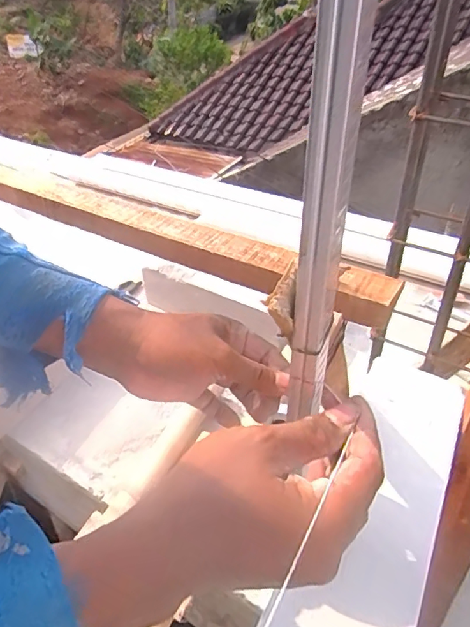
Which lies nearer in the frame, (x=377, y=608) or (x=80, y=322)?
(x=80, y=322)

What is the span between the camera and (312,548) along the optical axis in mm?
259

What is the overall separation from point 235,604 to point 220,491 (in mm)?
1231

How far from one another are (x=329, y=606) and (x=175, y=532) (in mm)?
210

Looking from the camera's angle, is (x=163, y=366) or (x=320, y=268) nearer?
(x=320, y=268)

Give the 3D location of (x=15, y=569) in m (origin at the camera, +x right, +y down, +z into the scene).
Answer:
(-0.113, 0.127, 0.254)

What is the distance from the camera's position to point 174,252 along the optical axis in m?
0.40

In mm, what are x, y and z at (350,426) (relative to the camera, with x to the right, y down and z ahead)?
(65, 63, 305)

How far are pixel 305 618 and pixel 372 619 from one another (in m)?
0.05

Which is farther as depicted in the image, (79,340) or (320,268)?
(79,340)

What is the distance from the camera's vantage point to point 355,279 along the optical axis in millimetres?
354

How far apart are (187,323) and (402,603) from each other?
26.7 centimetres

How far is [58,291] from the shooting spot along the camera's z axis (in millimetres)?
368

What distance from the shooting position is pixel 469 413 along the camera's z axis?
1.734ft

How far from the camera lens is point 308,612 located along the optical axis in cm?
41.5

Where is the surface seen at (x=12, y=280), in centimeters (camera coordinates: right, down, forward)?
(-17.6, -2.6, 35.9)

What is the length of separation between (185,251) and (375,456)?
20.3 centimetres

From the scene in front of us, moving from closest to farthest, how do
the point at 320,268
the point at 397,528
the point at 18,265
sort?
the point at 320,268 < the point at 18,265 < the point at 397,528

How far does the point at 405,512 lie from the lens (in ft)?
1.57

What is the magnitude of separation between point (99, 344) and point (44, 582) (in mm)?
170

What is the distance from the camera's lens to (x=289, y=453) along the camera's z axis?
0.949 feet

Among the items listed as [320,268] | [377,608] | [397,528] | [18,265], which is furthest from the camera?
[397,528]

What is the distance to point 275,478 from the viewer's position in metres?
0.27
